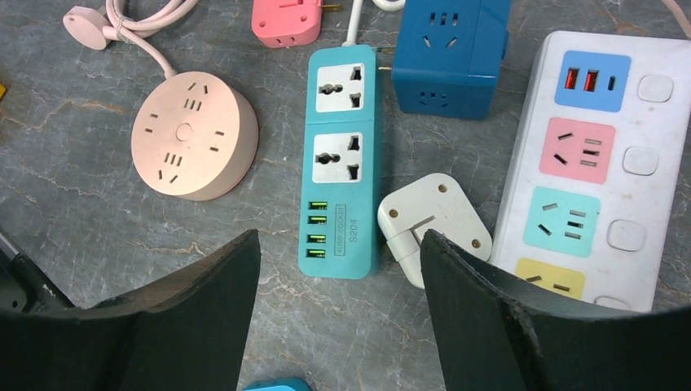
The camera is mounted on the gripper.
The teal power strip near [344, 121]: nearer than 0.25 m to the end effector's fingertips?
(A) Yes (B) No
(A) Yes

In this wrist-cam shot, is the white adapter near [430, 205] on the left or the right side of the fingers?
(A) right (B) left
(A) right

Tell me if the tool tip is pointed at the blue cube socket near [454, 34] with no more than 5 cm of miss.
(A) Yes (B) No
(B) No

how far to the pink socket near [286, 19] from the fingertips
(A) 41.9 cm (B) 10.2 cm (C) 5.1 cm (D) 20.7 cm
(D) 20.7 cm

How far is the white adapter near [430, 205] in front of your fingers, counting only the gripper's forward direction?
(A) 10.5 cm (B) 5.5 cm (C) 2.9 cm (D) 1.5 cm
(B) 5.5 cm

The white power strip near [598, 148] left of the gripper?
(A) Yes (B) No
(B) No

